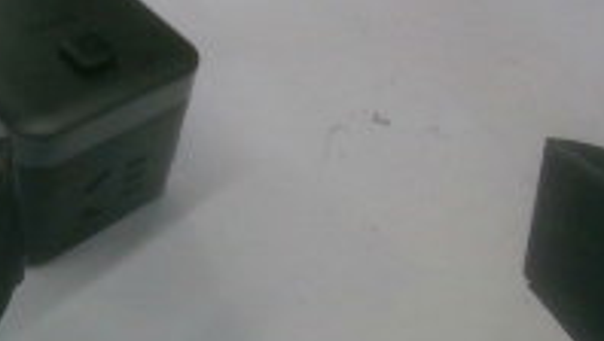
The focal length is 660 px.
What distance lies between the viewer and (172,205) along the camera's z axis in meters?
0.21

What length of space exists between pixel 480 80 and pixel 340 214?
12.6 cm

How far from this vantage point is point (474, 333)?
222 millimetres

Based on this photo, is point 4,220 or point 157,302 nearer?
point 4,220

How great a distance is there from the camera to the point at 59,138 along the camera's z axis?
149 millimetres

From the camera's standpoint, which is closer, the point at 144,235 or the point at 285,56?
the point at 144,235

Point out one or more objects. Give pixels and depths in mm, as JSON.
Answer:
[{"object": "cube", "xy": [59, 95], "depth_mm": 152}]

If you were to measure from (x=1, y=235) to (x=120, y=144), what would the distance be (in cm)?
9.2

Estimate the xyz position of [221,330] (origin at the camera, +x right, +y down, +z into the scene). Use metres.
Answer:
(-0.024, 0.046, 0.191)

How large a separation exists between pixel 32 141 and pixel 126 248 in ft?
0.20

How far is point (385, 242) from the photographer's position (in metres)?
0.23

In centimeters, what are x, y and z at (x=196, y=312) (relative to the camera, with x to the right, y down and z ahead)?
(-3.1, 4.1, 19.2)

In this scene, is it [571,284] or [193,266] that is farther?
[193,266]

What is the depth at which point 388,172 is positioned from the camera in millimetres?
259

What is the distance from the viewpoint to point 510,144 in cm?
29.7

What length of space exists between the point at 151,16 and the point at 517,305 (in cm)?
15.4

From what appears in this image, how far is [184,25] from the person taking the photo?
27.9cm

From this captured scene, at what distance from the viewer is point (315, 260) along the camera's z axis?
8.64 inches
